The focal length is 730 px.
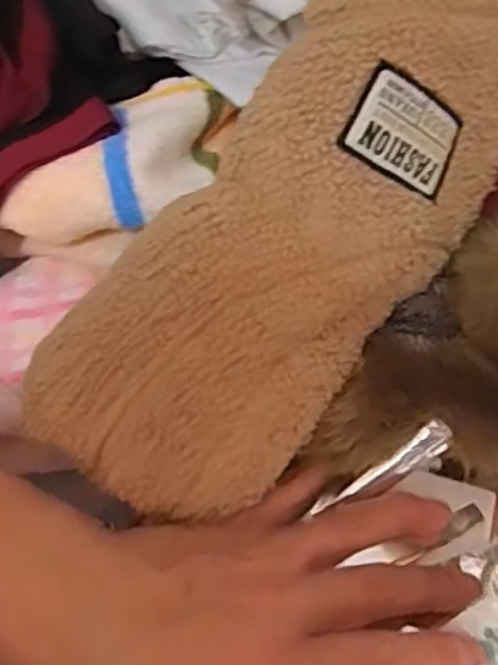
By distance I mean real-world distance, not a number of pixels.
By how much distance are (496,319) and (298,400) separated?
10.7 cm

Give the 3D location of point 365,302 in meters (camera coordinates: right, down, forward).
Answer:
(0.049, -0.013, 0.305)

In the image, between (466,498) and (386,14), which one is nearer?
(386,14)

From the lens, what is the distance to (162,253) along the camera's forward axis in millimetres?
291

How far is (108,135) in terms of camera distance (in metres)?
0.365

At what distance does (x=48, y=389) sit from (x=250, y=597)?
110 millimetres

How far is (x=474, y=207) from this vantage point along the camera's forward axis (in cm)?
31.5

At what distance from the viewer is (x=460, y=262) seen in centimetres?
33.8

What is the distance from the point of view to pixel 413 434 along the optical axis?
314 mm

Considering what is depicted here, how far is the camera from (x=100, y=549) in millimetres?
283

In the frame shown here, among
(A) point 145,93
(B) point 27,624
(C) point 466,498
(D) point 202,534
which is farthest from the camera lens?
(A) point 145,93

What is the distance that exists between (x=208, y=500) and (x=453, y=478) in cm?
11.4

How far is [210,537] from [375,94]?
0.599 feet

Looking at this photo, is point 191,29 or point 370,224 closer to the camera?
point 370,224

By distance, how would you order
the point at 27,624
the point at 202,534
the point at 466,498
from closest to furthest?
the point at 27,624
the point at 202,534
the point at 466,498

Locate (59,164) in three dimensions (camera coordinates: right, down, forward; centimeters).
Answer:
(-9.3, -8.4, 36.2)

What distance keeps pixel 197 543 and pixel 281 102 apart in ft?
0.570

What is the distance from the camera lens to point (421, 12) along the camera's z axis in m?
0.270

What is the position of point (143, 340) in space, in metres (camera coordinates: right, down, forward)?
(-0.039, 0.001, 0.285)

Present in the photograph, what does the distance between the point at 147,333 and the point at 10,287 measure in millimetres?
143

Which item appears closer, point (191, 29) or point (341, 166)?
point (341, 166)

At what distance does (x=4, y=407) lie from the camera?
1.184 feet

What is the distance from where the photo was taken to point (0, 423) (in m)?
0.362
